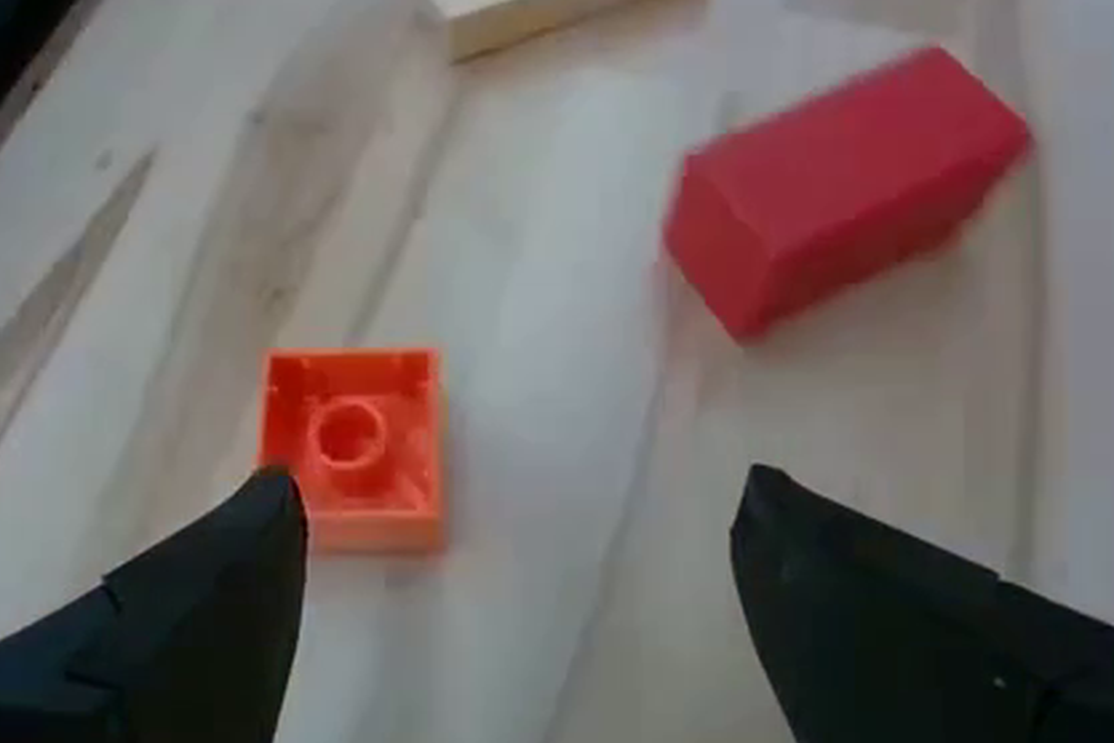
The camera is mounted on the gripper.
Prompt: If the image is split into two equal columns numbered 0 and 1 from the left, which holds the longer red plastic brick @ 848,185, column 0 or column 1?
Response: Column 1.

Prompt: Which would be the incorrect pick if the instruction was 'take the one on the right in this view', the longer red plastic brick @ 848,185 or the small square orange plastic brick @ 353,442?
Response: The small square orange plastic brick.

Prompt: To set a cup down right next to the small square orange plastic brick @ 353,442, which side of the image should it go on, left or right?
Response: Left.

